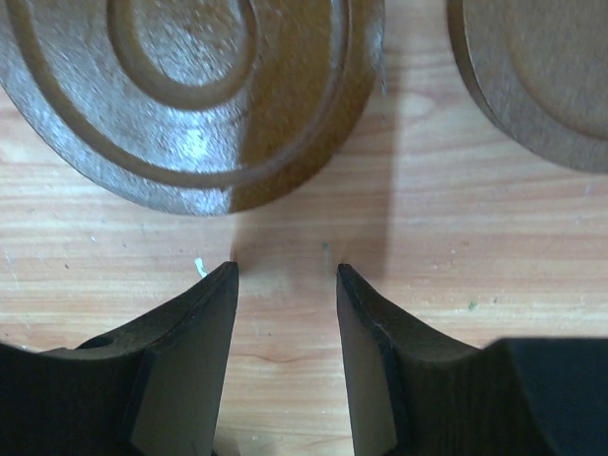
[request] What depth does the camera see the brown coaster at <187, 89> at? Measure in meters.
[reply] 0.109 m
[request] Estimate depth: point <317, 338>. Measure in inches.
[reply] 6.7 in
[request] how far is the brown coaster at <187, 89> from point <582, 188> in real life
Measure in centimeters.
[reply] 13.2 cm
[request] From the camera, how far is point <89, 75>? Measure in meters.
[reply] 0.109 m
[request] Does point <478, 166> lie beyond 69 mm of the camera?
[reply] yes
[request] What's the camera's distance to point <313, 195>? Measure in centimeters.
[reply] 13.4 cm
